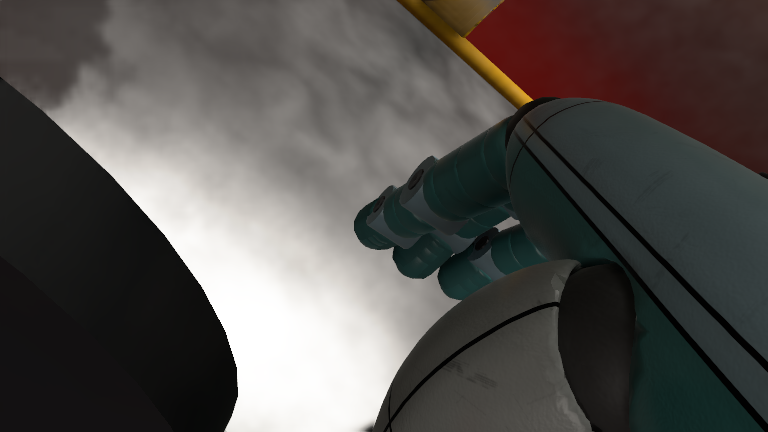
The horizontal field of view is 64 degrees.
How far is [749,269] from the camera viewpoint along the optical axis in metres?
0.071

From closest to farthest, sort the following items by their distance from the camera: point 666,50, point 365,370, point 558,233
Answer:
1. point 558,233
2. point 365,370
3. point 666,50

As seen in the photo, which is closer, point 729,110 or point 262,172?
point 262,172

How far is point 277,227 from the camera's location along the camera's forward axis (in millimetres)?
414

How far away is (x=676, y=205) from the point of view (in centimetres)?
8.6

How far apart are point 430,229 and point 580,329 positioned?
119 millimetres

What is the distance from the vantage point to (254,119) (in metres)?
0.445

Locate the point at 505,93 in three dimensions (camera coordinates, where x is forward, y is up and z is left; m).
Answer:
(0.749, 0.148, -0.147)

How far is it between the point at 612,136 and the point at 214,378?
0.300ft

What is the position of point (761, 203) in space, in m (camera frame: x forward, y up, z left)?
(0.080, 0.002, -0.049)

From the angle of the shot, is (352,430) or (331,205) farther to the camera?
(331,205)

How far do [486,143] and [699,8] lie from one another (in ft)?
5.853

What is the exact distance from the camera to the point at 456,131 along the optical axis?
588mm

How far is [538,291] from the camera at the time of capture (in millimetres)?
90

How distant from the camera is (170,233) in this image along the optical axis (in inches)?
14.41

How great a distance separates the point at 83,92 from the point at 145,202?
78mm

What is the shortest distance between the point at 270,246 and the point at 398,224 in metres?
0.212

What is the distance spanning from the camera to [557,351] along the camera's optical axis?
8.5 centimetres

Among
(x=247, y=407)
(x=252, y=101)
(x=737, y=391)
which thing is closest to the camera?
(x=737, y=391)

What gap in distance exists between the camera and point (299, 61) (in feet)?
1.643

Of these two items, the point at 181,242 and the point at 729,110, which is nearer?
the point at 181,242

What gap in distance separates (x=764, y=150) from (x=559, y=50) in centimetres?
69.5

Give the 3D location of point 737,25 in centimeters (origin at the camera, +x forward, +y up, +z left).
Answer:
(165.3, 50.8, -94.2)
